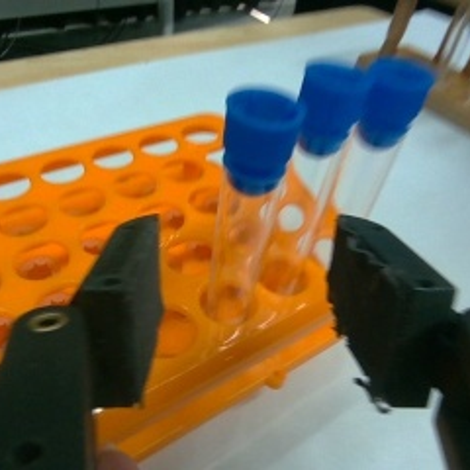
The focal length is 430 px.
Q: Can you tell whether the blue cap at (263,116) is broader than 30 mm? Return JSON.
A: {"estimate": false}
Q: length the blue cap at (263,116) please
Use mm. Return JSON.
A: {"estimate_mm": 22}
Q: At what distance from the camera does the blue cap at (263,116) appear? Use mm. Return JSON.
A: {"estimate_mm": 89}
